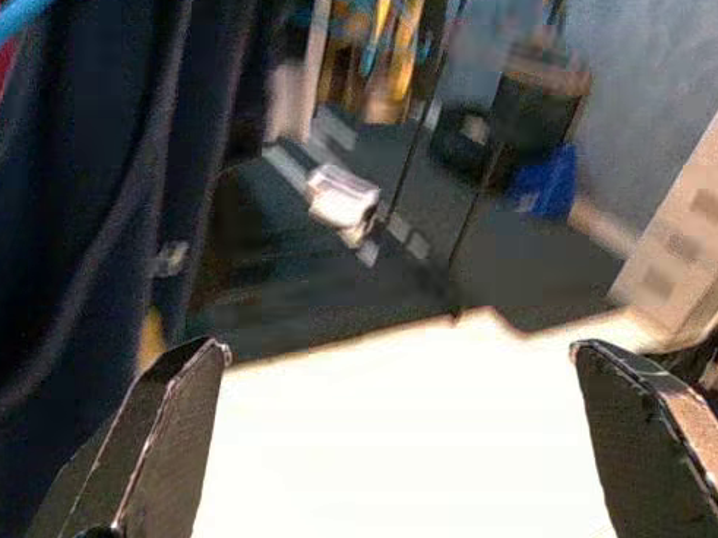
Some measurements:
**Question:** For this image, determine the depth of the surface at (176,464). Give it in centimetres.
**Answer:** 8.3 cm

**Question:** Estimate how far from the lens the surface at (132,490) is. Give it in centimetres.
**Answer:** 7.1 cm

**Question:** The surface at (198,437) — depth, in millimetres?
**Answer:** 95 mm

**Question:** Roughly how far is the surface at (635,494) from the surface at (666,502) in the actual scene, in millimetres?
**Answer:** 9 mm

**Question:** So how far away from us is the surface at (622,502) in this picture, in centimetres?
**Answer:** 9.0 cm

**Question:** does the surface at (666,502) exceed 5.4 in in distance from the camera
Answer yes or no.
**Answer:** no

